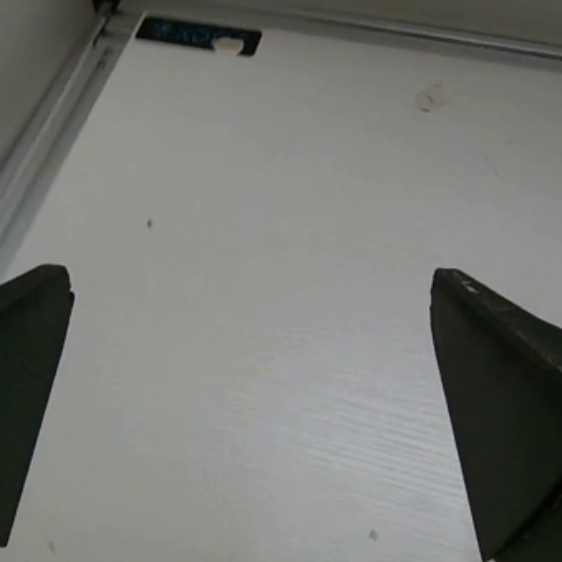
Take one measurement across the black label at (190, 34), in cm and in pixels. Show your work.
Real span ≈ 10.8 cm
Endpoints: (140, 28), (257, 43)
Span in the image = √((257 - 140)² + (43 - 28)²) = 118 px
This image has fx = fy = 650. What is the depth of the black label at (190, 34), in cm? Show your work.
Distance = focal length × real span / span in the image = 650 × 10.8 / 118 = 59.5 cm
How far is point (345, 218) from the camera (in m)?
0.466
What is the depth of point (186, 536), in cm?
35.7
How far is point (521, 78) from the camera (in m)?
0.532
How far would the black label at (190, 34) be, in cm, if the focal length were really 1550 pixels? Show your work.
Distance = focal length × real span / span in the image = 1550 × 10.8 / 118 = 141.9 cm
